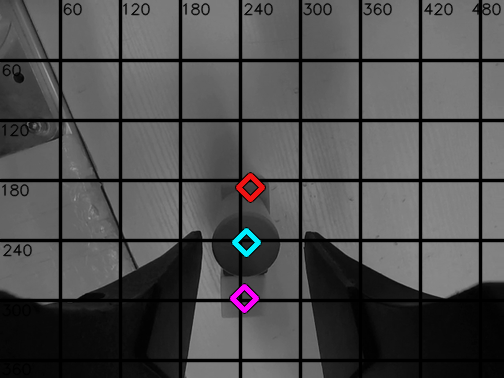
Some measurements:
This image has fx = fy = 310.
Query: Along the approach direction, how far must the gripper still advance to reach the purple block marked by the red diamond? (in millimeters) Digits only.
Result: 43
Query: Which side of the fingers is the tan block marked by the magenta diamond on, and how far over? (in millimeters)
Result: 7 left
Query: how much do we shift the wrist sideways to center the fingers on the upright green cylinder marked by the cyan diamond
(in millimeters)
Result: 3 left
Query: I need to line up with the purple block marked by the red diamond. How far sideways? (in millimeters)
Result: 3 left
